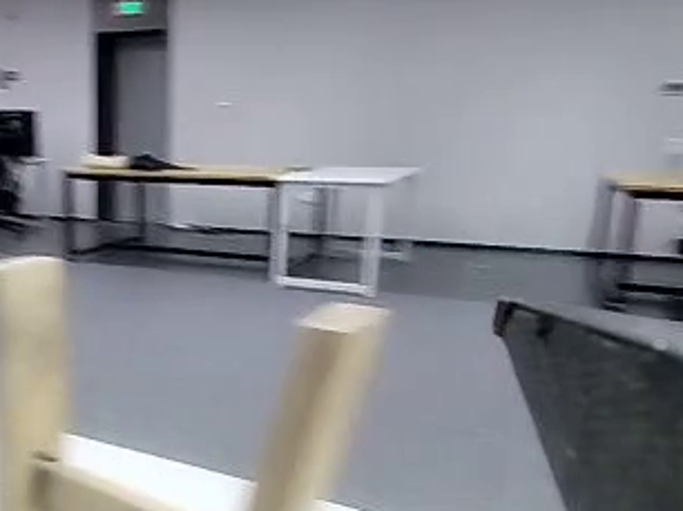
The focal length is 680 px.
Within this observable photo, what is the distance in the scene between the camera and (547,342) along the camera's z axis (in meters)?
0.093

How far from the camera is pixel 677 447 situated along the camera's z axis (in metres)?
0.071

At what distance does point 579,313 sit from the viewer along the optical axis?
0.091m

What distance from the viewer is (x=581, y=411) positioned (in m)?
0.086
